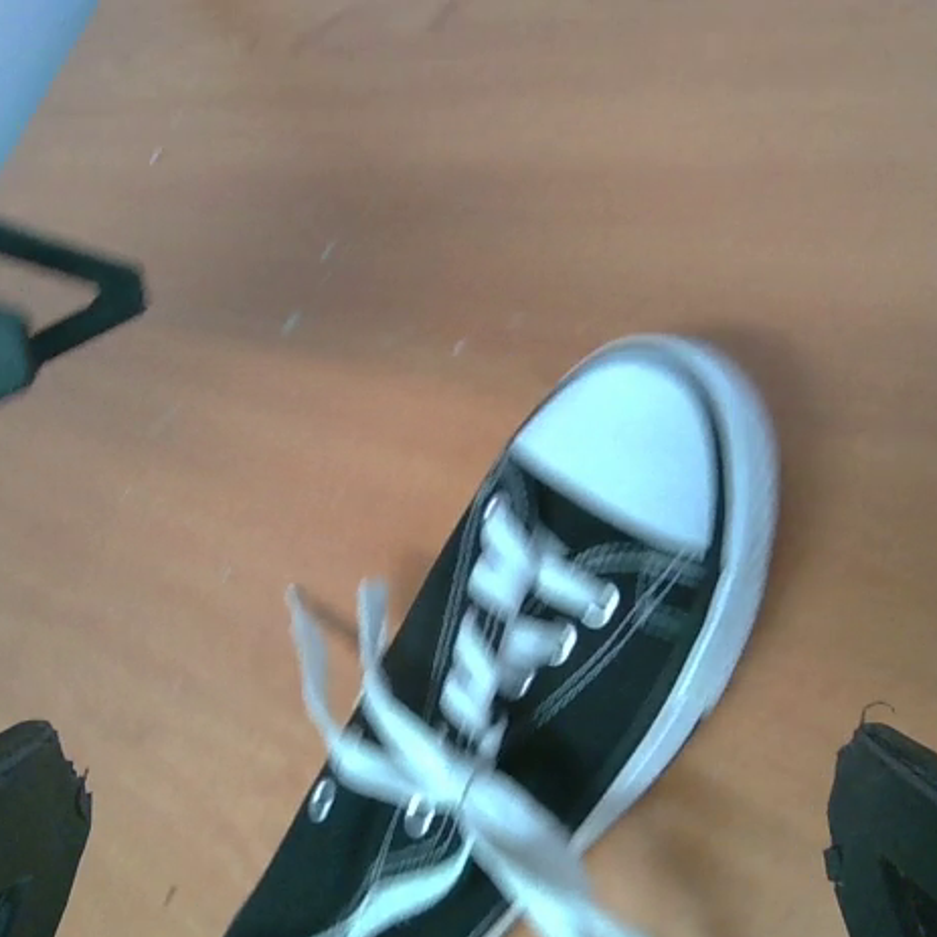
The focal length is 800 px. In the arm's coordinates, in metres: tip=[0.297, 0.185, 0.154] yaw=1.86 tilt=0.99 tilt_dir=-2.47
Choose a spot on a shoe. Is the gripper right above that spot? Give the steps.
Shoe: at (573, 632)
Where the gripper would land: (725, 819)
Error right in the picture ≈ -0.028 m
Error up in the picture ≈ 0.047 m
Picture right, in the arm's axes = (cos(yaw), sin(yaw)) = (cos(1.86), sin(1.86)) = (-0.285, 0.958)
Picture up, in the arm's axes = (-sin(yaw), cos(yaw)) = (-0.958, -0.285)
Move = error right × picture right + error up × picture up = -0.028 × (-0.285, 0.958) + 0.047 × (-0.958, -0.285) = (-0.037, -0.040) m
Goal = tip + move = (0.297, 0.185) + (-0.037, -0.040) = (0.260, 0.145) m
Distance to move = √((-0.037)² + (-0.040)²) = 0.054 m
Lined up (within 0.02 m)? 0.054 ≥ 0.02, so no
